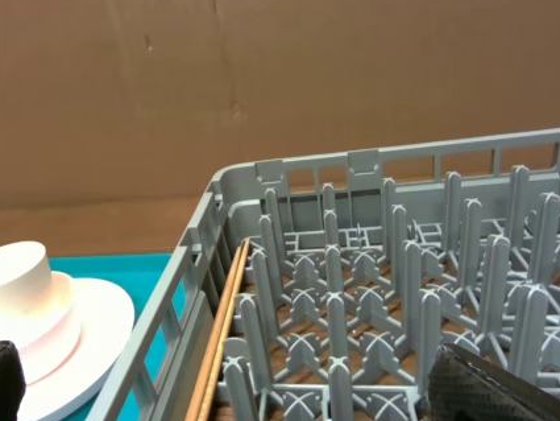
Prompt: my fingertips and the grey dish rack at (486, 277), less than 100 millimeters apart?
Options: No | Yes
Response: No

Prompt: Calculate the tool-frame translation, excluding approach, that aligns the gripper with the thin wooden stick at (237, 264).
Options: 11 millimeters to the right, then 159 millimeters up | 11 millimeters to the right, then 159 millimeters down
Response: 11 millimeters to the right, then 159 millimeters down

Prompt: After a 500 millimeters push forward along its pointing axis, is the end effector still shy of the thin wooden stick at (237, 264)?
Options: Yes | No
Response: No

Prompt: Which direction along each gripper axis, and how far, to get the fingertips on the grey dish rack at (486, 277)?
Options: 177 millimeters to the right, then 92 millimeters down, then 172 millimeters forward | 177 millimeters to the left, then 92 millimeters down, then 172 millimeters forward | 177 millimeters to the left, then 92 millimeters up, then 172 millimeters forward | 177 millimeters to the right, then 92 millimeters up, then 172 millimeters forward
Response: 177 millimeters to the right, then 92 millimeters down, then 172 millimeters forward

